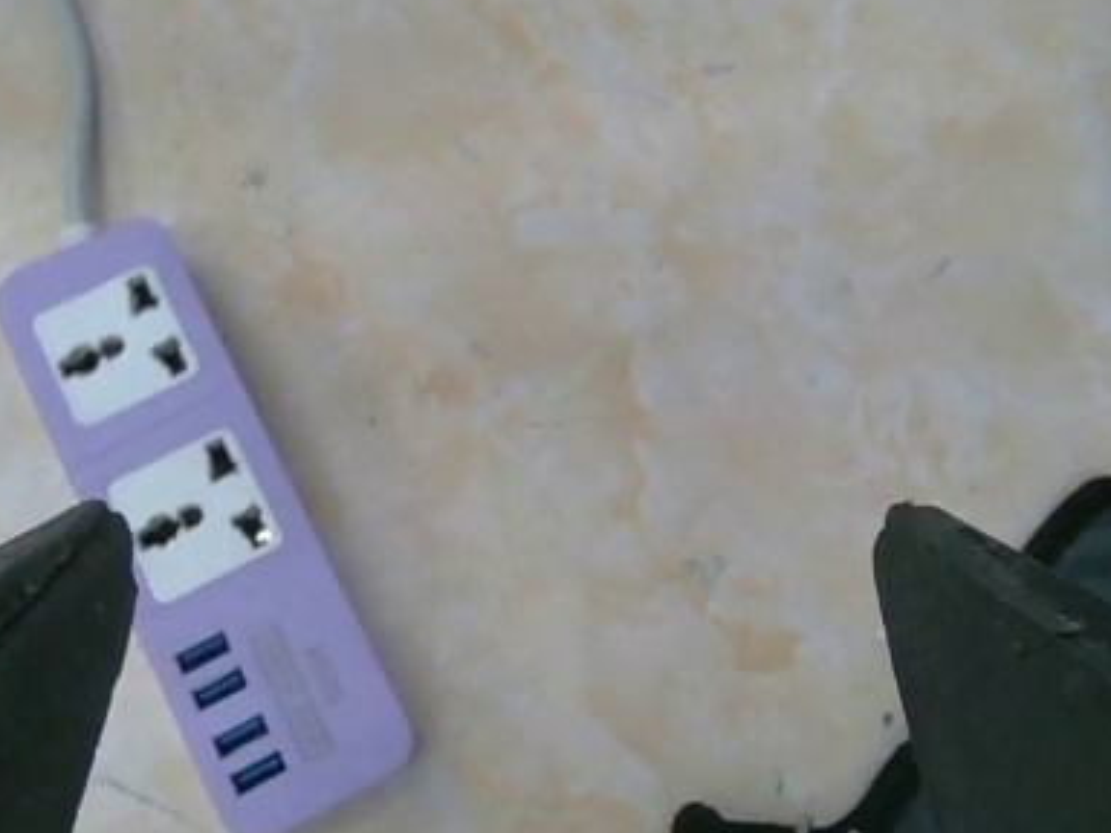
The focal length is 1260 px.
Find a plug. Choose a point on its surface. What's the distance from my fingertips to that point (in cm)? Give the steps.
Where the fingertips would meet: at (514, 528), depth ≈ 14.9 cm
Plug: at (261, 652), depth ≈ 29.9 cm
Forward = object depth - fingertip depth = 29.9 - 14.9 = 15.0 cm
Right of the fingertips ≈ -6.4 cm
Down from the fingertips ≈ 5.1 cm
Straight-line distance = √(forward² + right² + down²) = √(15.0² + (-6.4)² + 5.1²) = 17.1 cm
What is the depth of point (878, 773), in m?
0.328
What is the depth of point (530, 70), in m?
0.383
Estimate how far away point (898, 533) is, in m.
0.142
